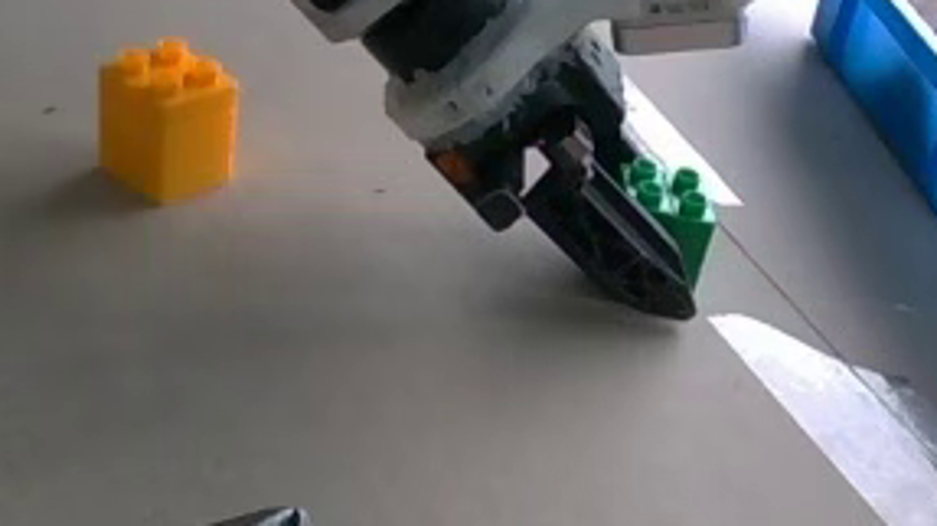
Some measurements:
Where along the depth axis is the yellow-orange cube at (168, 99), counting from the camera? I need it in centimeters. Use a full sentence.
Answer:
Along the camera's viewing axis, the yellow-orange cube at (168, 99) is 39.1 centimeters out.
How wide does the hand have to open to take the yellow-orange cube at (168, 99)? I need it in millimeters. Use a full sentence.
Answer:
The real-world width of the yellow-orange cube at (168, 99) is close to 41 millimeters.
